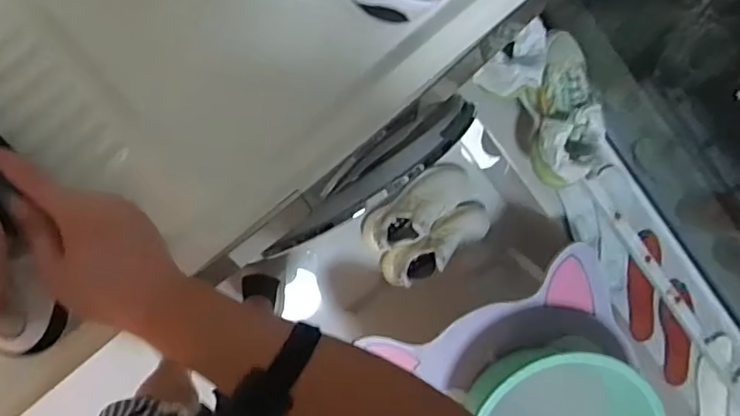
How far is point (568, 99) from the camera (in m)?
1.067
